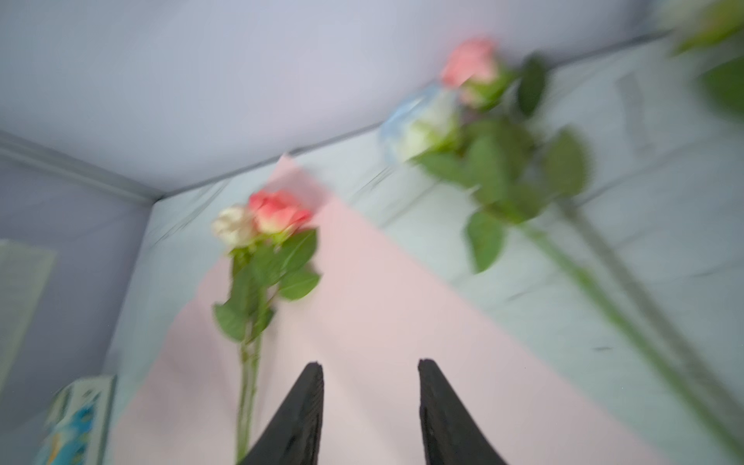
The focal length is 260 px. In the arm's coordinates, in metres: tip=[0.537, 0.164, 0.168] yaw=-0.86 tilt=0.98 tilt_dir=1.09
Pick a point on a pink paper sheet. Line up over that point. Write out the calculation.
Pink paper sheet: pixel (381, 317)
Spot straight below the gripper: (449, 359)
Offset right in the image ≈ -0.060 m
Offset up in the image ≈ 0.033 m
Image right, in the arm's axes = (cos(yaw), sin(yaw)) = (cos(-0.86), sin(-0.86)) = (0.652, -0.758)
Image up, in the arm's axes = (-sin(yaw), cos(yaw)) = (0.758, 0.652)
Move = offset right × image right + offset up × image up = -0.060 × (0.652, -0.758) + 0.033 × (0.758, 0.652) = (-0.014, 0.067) m
Goal = tip + move = (0.537, 0.164) + (-0.014, 0.067) = (0.523, 0.231) m
Length of the move = √((-0.014)² + 0.067²) = 0.068 m
Lined up already (within 0.02 m)? 0.068 ≥ 0.02, so no
